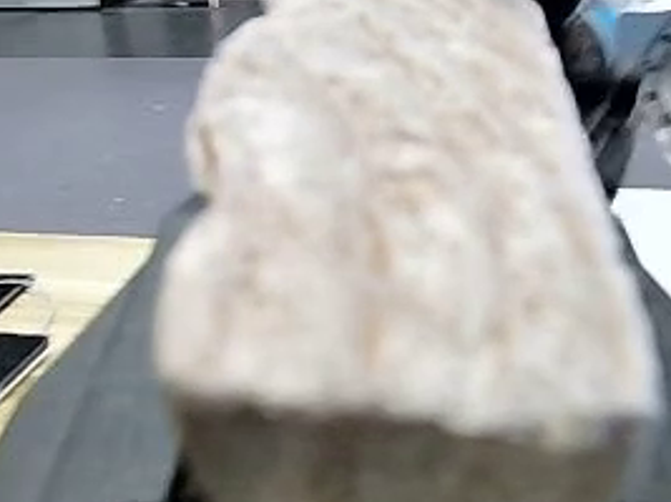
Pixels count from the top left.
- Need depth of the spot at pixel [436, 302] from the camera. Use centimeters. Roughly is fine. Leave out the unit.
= 6
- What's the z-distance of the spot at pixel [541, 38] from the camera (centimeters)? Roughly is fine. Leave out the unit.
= 8
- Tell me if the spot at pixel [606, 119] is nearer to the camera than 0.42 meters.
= yes
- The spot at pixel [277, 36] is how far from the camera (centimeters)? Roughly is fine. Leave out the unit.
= 7
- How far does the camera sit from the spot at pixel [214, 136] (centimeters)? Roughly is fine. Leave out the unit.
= 6
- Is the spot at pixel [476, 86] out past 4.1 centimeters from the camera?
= yes
